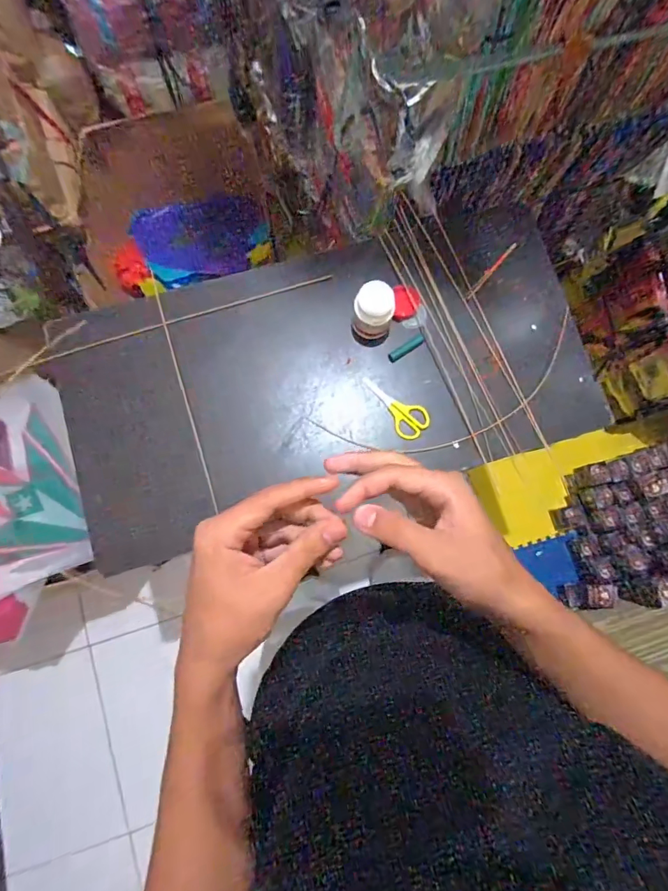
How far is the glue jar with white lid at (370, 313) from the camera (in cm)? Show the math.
Opposite edges: (376, 280), (370, 346)
Actual span ≈ 9.9 cm
Span in the image = √((376 - 370)² + (346 - 280)²) = 66 px
Focal length ≈ 450 px
Depth = focal length · actual span / span in the image = 450 · 9.9 / 66 = 67.5 cm
